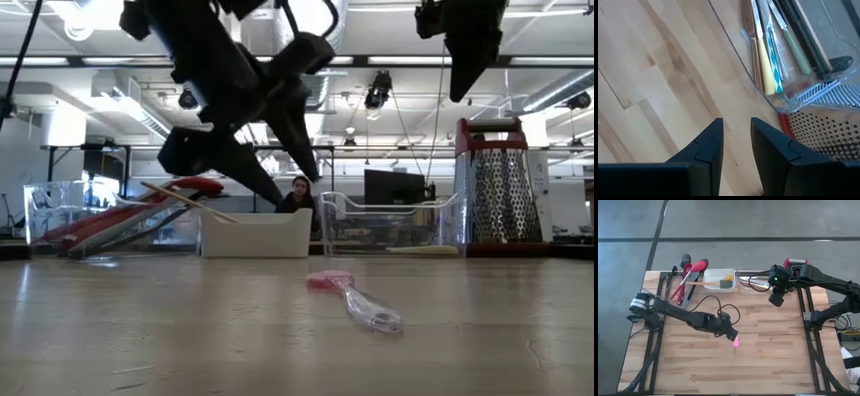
Should the end effector go left or right so it's aligned with the metal grater at (844, 116)? Right.
How far is it, along the gripper's heading, from the fingertips to the metal grater at (844, 116)? Approximately 9.7 cm.
